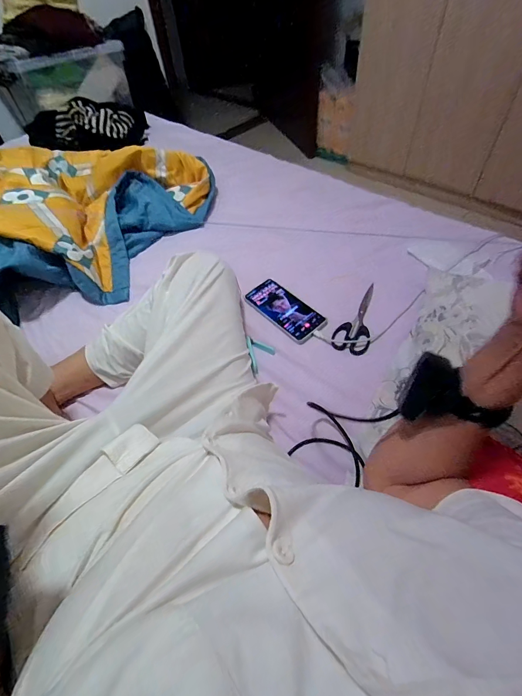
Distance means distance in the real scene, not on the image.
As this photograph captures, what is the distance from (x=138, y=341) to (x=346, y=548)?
1.529 ft

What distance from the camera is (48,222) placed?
68.7 centimetres

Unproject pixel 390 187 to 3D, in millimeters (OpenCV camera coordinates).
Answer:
(826, -1024, 2122)

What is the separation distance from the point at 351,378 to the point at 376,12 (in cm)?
189.8

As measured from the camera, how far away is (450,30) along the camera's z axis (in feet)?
4.242

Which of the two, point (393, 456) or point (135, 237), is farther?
point (135, 237)

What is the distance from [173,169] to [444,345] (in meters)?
0.775

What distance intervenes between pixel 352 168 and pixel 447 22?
0.955 metres

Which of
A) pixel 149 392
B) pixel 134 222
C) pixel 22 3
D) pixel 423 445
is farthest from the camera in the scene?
pixel 22 3

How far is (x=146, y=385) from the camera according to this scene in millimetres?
420

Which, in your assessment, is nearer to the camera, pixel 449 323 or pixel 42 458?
pixel 42 458

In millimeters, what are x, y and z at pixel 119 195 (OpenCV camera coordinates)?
(-335, -361, 789)

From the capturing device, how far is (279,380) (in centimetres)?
56.5

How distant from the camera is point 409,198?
207.8 cm

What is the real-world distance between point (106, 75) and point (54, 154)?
36.18 inches

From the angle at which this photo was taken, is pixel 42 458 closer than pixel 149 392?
Yes

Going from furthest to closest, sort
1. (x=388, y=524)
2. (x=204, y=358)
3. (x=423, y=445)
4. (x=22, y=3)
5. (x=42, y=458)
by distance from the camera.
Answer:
1. (x=22, y=3)
2. (x=204, y=358)
3. (x=423, y=445)
4. (x=42, y=458)
5. (x=388, y=524)

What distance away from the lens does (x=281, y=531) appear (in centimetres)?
22.0

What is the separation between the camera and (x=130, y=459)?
0.324 meters

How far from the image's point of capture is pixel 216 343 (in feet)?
1.654

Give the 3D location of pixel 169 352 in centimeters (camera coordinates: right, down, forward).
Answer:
(-12.5, 0.7, 45.4)

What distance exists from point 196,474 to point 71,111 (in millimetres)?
1327

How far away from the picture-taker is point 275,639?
166 mm
